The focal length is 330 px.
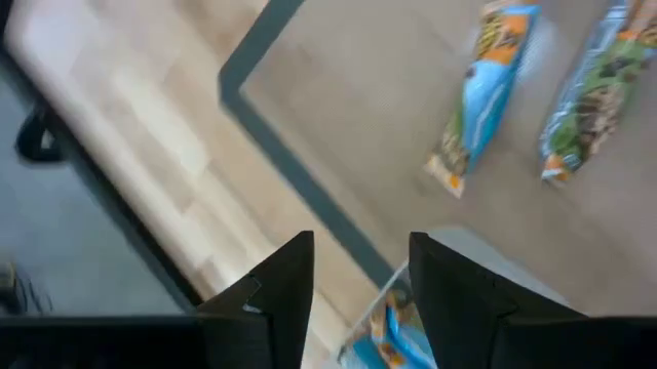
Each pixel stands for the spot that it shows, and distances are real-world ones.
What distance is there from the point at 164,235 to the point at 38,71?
0.262m

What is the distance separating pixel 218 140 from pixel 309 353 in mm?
237

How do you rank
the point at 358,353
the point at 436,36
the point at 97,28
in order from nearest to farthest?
the point at 436,36 < the point at 358,353 < the point at 97,28

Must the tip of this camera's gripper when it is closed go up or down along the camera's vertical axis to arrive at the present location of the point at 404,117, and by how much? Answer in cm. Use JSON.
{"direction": "up", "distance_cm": 7.4}

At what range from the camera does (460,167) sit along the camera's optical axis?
22.8 cm

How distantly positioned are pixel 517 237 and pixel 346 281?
0.149 metres

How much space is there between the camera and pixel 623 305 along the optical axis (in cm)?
23.0

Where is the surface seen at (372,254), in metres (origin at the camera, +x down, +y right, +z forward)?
(0.059, 0.036, 0.294)

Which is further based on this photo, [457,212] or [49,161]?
[49,161]

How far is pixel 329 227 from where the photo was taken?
30.4 centimetres

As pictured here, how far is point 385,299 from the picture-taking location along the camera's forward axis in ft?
0.897

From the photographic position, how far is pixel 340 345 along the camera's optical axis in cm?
32.7

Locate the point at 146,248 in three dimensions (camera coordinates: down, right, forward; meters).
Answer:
(0.072, -0.218, 0.389)

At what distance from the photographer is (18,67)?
1.360 feet

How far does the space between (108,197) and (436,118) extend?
382mm

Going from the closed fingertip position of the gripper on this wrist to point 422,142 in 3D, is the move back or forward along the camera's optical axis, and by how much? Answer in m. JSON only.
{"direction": "forward", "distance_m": 0.149}

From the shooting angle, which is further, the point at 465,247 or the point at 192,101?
the point at 192,101

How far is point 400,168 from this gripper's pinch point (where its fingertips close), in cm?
16.9

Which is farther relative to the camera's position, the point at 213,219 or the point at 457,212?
the point at 213,219

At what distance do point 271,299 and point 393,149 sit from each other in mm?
220

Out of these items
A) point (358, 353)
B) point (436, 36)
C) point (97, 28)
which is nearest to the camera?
point (436, 36)

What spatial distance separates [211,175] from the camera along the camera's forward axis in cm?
34.3

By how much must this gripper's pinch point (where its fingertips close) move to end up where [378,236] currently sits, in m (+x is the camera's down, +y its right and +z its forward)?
(0.023, 0.030, 0.178)

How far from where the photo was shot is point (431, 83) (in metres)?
0.247

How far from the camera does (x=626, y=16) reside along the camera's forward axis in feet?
0.598

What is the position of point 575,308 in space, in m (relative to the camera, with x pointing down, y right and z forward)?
(0.089, 0.180, 0.242)

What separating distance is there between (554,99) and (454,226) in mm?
112
